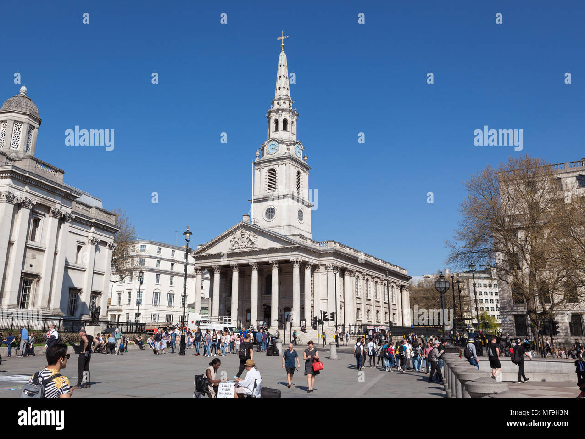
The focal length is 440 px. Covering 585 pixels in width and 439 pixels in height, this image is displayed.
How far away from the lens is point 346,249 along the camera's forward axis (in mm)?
66237

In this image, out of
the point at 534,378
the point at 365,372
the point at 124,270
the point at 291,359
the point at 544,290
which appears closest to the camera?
the point at 291,359

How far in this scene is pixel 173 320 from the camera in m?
79.4

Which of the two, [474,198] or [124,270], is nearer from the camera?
[474,198]

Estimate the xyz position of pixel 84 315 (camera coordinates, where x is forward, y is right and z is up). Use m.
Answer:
(38.43, -18.17, -8.40)

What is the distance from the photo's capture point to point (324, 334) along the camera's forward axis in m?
44.8

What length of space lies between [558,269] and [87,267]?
3821 cm

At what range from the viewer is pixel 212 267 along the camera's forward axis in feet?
214

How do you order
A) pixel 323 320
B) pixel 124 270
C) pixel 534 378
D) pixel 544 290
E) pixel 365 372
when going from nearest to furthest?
pixel 534 378
pixel 365 372
pixel 544 290
pixel 323 320
pixel 124 270

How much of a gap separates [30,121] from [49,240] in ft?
38.0

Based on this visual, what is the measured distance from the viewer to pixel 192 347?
39.3m

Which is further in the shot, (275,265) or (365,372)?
(275,265)

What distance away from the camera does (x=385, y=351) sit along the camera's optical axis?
2374 cm

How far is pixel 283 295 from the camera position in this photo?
64.9m

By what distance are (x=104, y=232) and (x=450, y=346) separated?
111ft

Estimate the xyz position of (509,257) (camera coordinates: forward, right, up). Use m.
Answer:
(35.32, 17.42, -3.04)

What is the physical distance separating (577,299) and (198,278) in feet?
153

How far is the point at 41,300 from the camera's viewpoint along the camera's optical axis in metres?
32.0

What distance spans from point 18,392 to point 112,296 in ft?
234

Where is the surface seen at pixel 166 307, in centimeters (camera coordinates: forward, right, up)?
(7922, -2266, -1583)

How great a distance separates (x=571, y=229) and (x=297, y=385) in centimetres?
2299

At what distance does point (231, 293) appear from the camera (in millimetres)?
63358

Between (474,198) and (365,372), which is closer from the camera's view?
(365,372)
